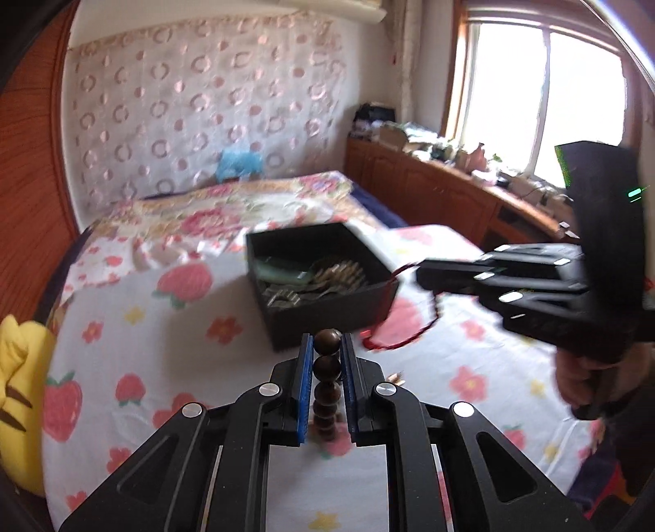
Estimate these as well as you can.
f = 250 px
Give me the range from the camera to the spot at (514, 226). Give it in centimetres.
about 102.2 centimetres
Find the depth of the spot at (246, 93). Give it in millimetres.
about 1480 millimetres
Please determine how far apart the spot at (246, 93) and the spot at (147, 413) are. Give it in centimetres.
about 208.5 centimetres
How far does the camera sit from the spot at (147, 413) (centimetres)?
about 14.9 centimetres
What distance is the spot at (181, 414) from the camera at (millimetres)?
about 62 millimetres
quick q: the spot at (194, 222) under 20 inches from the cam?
no
